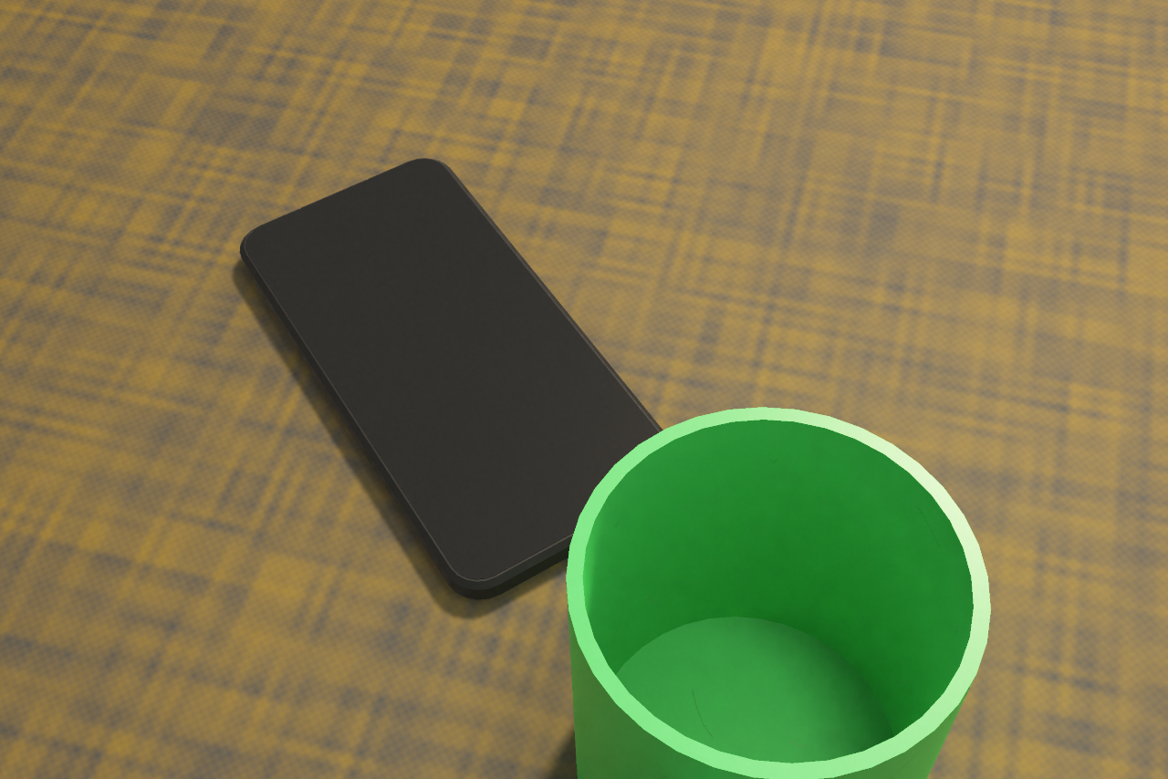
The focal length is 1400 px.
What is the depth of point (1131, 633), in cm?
34.1
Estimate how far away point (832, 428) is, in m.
0.274
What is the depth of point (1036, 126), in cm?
44.8
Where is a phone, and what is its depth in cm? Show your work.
Position in the image: (449, 368)
Edge pixels: (350, 432), (556, 299)
Size in the image = sqrt((556 - 350)^2 + (432 - 299)^2) = 245 px
Actual size ≈ 7.0 cm
Distance from the camera = focal length * actual size / size in the image = 1400 * 7.0 / 245 = 40.0 cm
